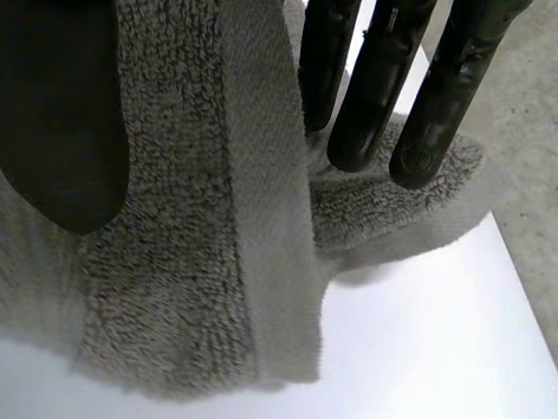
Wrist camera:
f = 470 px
Prompt: For this image, is the camera closer to the surface at x=524, y=336 or not, when compared with the surface at x=407, y=352? Answer in JSON.
Response: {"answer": false}

Prompt: distance from the surface at x=524, y=336 to the surface at x=407, y=352 (cm)? Answer in JSON.
Response: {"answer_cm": 21.9}

Prompt: Please estimate how far the surface at x=539, y=55 lies from the surface at x=523, y=410. [cm] Answer in JSON.
Response: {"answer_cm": 32.4}

Prompt: how far between the surface at x=451, y=265 and the surface at x=519, y=255
[cm] Answer in JSON.
Response: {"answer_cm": 17.2}

Prompt: So how far away from us is the surface at x=448, y=354 in this picture (cm)? Answer in JSON.
Response: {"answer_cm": 28.0}

Prompt: What depth would a depth sensor at the camera report for the surface at x=539, y=55 (cm)? Answer in JSON.
Response: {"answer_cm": 45.5}

Prompt: The surface at x=451, y=265 is it farther from camera than the surface at x=519, y=255? Answer in JSON.
Response: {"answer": false}

